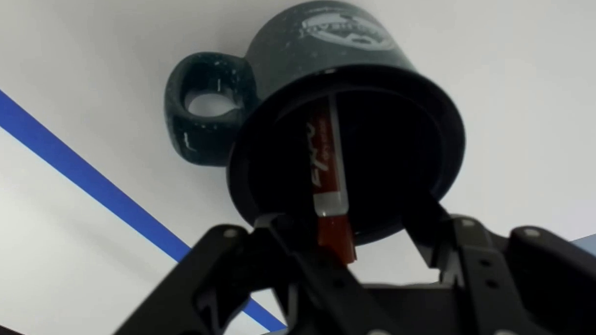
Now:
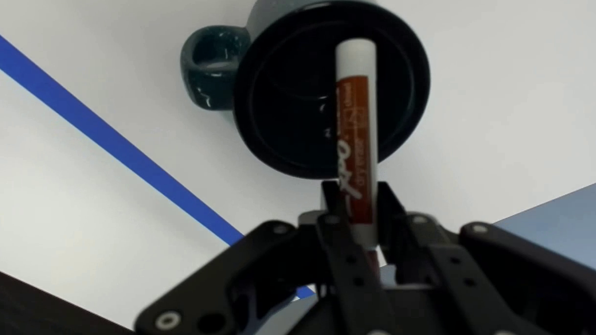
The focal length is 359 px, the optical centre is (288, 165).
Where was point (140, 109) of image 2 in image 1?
[111, 131]
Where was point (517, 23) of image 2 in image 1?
[540, 80]
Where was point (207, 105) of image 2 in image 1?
[194, 160]
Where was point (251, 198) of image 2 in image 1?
hidden
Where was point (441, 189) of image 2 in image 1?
hidden
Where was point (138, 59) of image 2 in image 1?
[112, 77]
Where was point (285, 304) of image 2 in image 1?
on the gripper
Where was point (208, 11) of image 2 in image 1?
[201, 33]
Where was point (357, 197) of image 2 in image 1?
moved
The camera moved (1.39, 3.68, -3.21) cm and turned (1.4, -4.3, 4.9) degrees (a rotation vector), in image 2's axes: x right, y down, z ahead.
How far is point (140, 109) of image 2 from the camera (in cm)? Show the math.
Match in image 1: (111, 131)
Lens distortion: small
Without the rotation = (111, 131) rotated by (-1.4, 4.3, -4.9) degrees = (142, 154)
Disparity in y = 154 − 109 = 45 px
Pixels from centre = 154 − 165 = -11 px
Depth = (focal length × move down − pixels from centre × move ahead) ÷ disparity = (359 × 3.68 − (-11) × (-3.21)) ÷ 45 = (1321.12 − 35.31) ÷ 45 = 1285.81 ÷ 45 = 28.6 cm
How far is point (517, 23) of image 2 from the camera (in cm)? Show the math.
Match in image 1: (540, 80)
Lens distortion: small
Without the rotation = (540, 80) rotated by (-1.4, 4.3, -4.9) degrees = (572, 61)
Disparity in x = 572 − 517 = 55 px
Pixels from centre = 572 − 288 = 284 px
Depth = (focal length × move right − pixels from centre × move ahead) ÷ disparity = (359 × 1.39 − 284 × (-3.21)) ÷ 55 = (499.01 − (-911.64)) ÷ 55 = 1410.65 ÷ 55 = 25.6 cm
